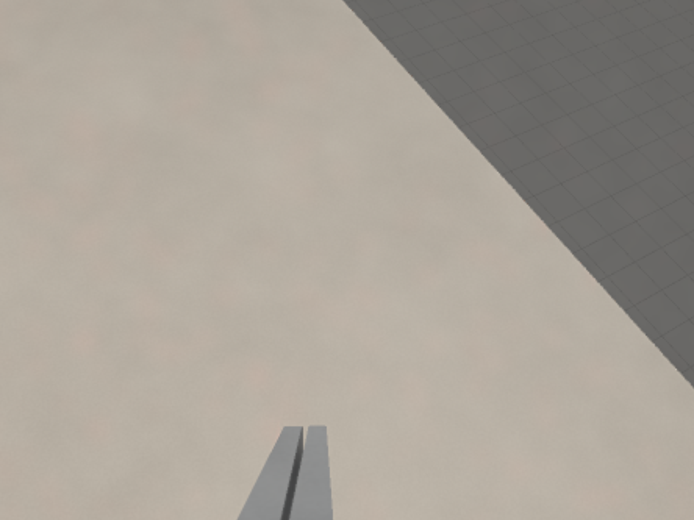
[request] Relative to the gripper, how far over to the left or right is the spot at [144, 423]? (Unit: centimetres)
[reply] Left by 5.8 centimetres
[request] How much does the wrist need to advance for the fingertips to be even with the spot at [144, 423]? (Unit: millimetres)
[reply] 133 millimetres
